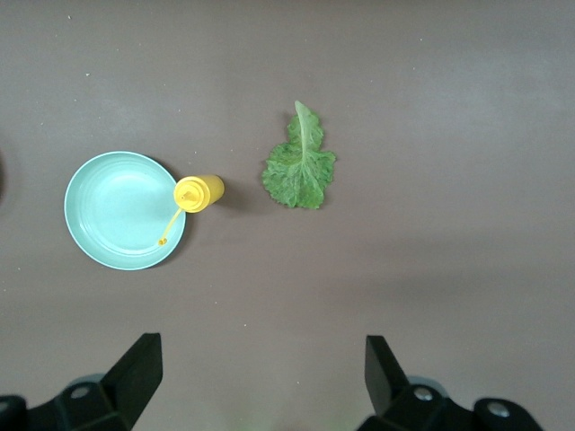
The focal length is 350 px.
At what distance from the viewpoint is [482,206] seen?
0.61 meters

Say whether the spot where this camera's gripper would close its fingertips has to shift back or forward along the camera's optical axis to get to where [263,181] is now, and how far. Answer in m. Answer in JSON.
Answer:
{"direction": "forward", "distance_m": 0.427}

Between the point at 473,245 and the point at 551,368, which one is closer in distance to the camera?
the point at 473,245

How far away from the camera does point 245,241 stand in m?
0.61

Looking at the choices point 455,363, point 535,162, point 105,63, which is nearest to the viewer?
point 105,63

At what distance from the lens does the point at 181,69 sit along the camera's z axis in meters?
0.56

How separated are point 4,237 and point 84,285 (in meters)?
0.16

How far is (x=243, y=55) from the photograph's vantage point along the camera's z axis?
0.56 m

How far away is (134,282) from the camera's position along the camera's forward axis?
0.62 metres

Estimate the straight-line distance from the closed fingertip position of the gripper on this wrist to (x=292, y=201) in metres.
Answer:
0.44

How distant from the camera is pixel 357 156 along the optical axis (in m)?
0.59

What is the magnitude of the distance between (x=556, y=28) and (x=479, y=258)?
398mm

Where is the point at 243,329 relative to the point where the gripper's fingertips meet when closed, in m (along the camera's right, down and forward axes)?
(-0.073, 0.147, 0.472)

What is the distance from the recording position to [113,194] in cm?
58.5

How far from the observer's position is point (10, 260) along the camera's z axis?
0.61 meters

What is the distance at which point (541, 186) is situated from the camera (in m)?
0.60

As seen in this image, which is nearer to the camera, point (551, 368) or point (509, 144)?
point (509, 144)

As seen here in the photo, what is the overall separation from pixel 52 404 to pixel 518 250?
0.71 meters

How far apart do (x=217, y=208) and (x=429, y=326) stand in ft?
1.45

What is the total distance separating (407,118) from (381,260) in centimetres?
24.8

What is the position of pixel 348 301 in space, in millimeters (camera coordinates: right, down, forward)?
(105, 152, 629)

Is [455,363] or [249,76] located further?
[455,363]

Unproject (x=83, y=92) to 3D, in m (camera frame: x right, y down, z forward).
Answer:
(-0.338, -0.205, 0.563)

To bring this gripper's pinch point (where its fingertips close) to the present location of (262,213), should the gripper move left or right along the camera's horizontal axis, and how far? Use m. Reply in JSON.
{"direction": "left", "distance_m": 0.036}

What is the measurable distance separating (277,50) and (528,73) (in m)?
0.42

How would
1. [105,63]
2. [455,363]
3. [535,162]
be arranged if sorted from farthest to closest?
1. [455,363]
2. [535,162]
3. [105,63]

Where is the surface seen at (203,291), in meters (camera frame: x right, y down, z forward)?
(-0.155, 0.133, 0.622)
